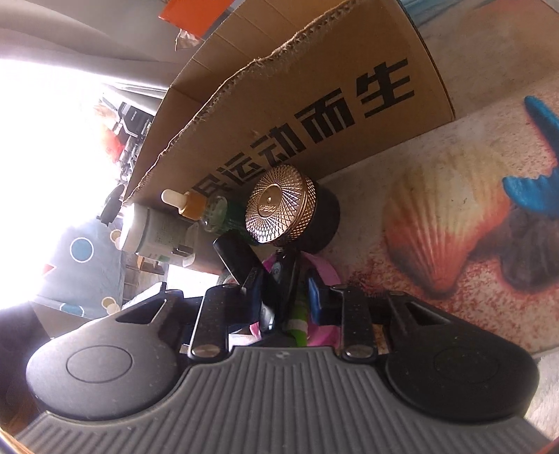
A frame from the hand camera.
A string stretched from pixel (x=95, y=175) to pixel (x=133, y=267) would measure 93.4 cm.
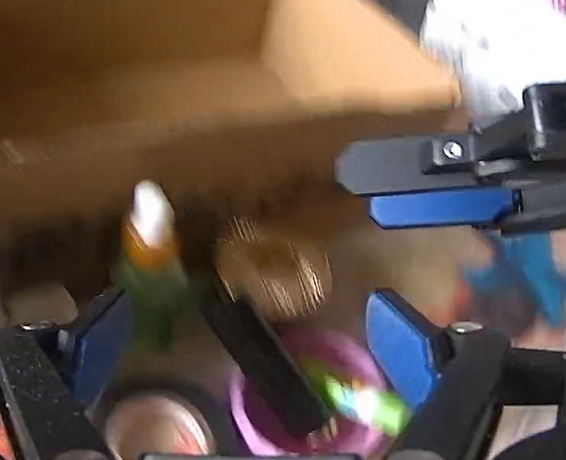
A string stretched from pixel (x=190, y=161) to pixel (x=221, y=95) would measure 23.9 cm.
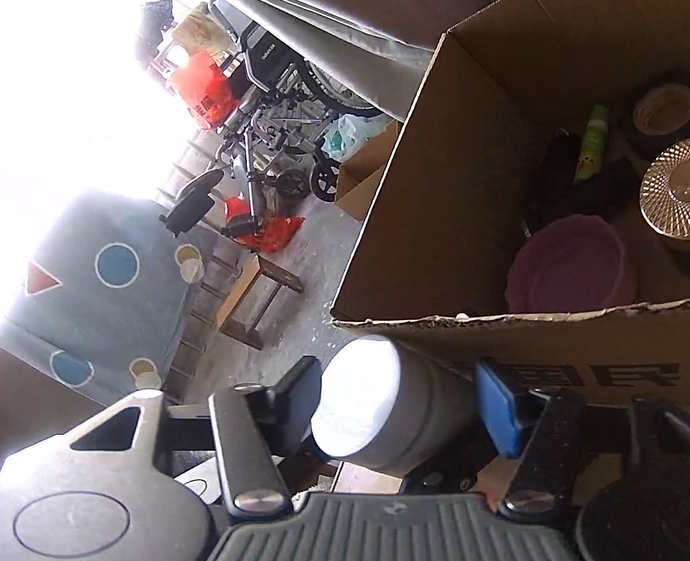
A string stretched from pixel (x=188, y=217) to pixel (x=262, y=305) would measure 51.5 cm.
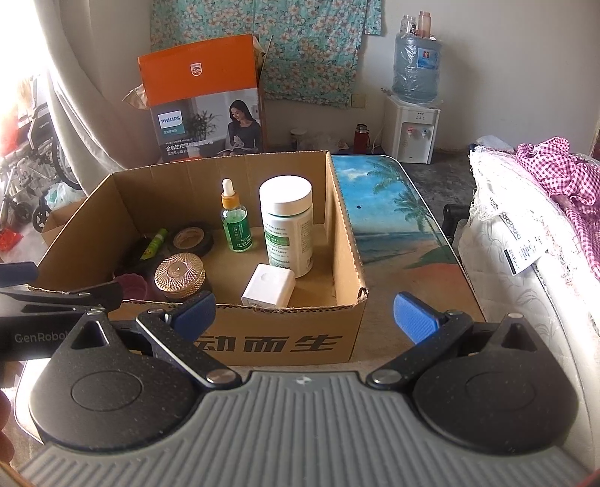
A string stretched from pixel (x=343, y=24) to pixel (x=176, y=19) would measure 101.7 cm.
